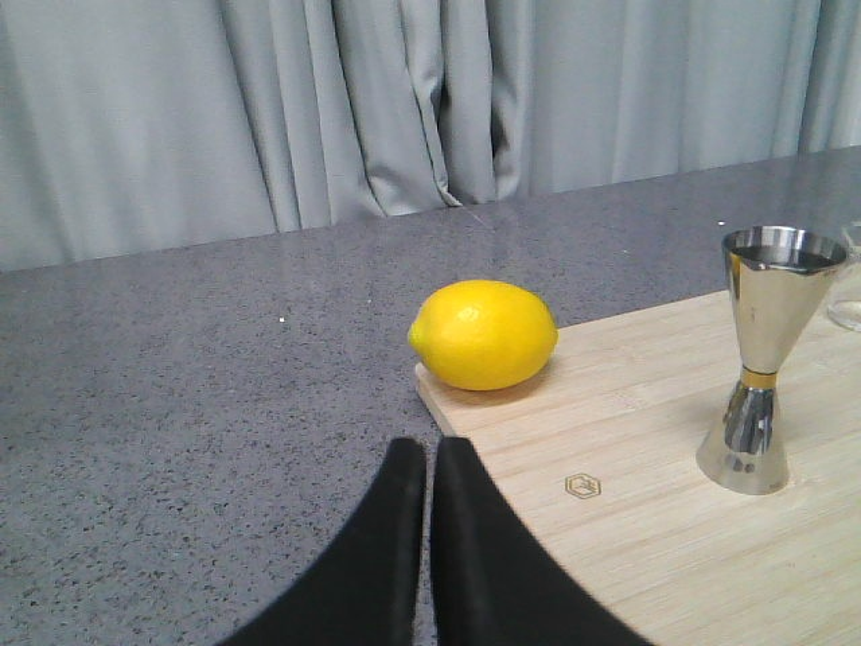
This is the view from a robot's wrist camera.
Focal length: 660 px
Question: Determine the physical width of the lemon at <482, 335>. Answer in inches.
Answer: 3.3 in

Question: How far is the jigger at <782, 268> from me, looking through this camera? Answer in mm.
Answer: 262 mm

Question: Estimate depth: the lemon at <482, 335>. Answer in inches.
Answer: 14.0 in

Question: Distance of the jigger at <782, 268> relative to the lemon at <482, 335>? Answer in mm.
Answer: 147 mm

